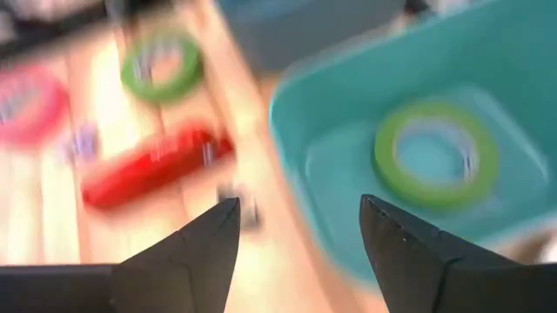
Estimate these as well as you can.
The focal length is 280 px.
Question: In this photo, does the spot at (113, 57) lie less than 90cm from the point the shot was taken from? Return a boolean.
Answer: true

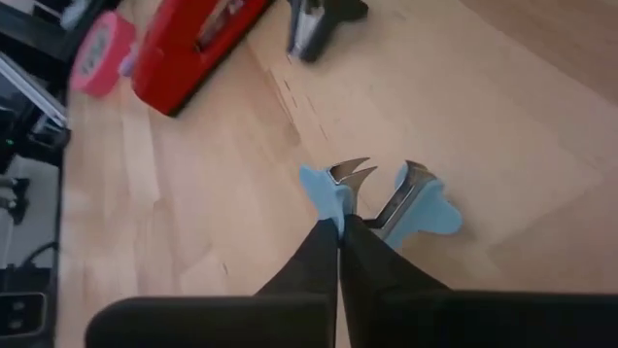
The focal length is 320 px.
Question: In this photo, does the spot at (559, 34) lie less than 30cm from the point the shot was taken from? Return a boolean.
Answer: true

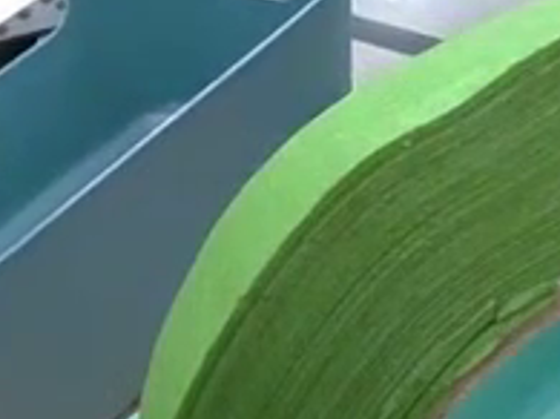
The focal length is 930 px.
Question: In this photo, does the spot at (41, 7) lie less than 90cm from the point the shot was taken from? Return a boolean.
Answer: true

